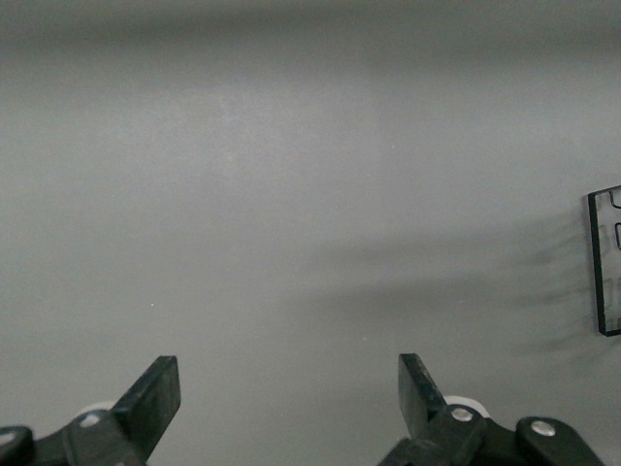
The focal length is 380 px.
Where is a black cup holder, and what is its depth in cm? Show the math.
Position in the image: (605, 262)
Opposite edges: (603, 189), (603, 335)
Size in the image = 335 - 189 = 146 px
Real size ≈ 22.6 cm
Depth = focal length * real size / size in the image = 380 * 22.6 / 146 = 58.8 cm
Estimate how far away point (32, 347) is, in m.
0.578
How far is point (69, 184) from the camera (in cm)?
53.8
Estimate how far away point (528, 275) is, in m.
0.566
